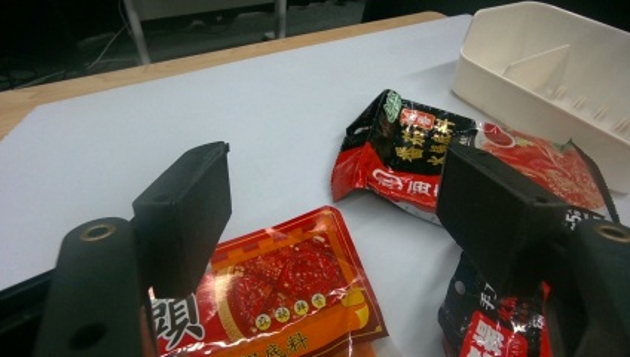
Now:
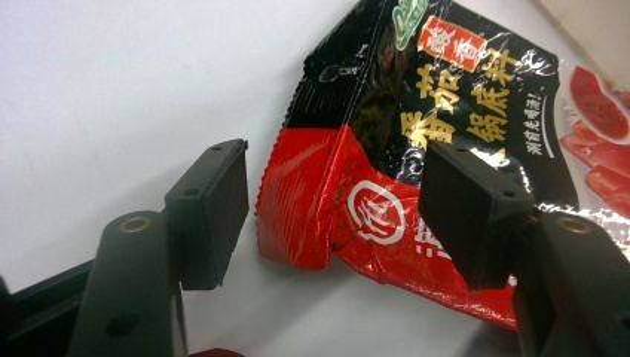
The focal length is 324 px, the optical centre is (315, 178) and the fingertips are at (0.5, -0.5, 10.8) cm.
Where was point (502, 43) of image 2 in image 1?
[446, 117]
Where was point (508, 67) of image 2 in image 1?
[449, 126]
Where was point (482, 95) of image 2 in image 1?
[436, 138]
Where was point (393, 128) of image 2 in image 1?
[391, 152]
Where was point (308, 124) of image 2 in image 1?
[350, 148]
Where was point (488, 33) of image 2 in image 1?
[436, 113]
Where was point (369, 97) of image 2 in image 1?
[377, 136]
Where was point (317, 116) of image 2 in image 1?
[354, 145]
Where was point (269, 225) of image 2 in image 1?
[338, 182]
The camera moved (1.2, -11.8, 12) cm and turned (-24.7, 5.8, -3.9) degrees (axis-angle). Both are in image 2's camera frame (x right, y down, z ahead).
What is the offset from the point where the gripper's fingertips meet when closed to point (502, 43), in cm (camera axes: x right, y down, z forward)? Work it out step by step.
Match in image 1: (446, 117)
Lens distortion: small
Corrected for the turn = (446, 117) rotated by (24.7, -5.8, 3.9) degrees = (439, -35)
Parallax in y = -35 − 43 = -78 px
Pixels from centre = -35 − 178 = -213 px
Depth = (focal length × move down − pixels from centre × move ahead) ÷ parallax = (324 × (-11.8) − (-213) × 12) ÷ (-78) = (-3823.2 − (-2556)) ÷ (-78) = -1267.2 ÷ (-78) = 16.2 cm
Right of the camera ≈ 9.5 cm
Down from the camera ≈ -6.8 cm
Offset = (right, down, depth) − fingertips = (9.5, -6.8, 16.2) − (0.5, -0.5, 10.8) = (9.0, -6.3, 5.4) cm
Would closing now pinch that exact spot? no
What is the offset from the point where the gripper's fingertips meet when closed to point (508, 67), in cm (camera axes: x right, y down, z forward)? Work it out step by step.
Match in image 1: (449, 126)
Lens distortion: small
Corrected for the turn = (449, 126) rotated by (24.7, -5.8, 3.9) degrees = (440, -23)
Parallax in y = -23 − 67 = -90 px
Pixels from centre = -23 − 178 = -201 px
Depth = (focal length × move down − pixels from centre × move ahead) ÷ parallax = (324 × (-11.8) − (-201) × 12) ÷ (-90) = (-3823.2 − (-2412)) ÷ (-90) = -1411.2 ÷ (-90) = 15.7 cm
Right of the camera = (x − centre x) × depth ÷ focal length = (508 − 315) × 15.7 ÷ 324 = 9.4 cm
Down from the camera = (y − centre y) × depth ÷ focal length = (67 − 178) × 15.7 ÷ 324 = -5.4 cm
Offset = (right, down, depth) − fingertips = (9.4, -5.4, 15.7) − (0.5, -0.5, 10.8) = (8.9, -4.9, 4.9) cm
Would closing now pinch that exact spot? no
